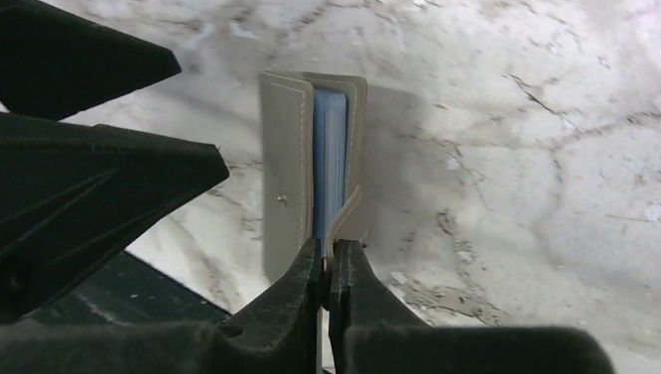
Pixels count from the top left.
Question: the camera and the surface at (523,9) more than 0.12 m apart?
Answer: yes

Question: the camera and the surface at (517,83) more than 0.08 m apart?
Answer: yes

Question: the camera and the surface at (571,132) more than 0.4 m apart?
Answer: no

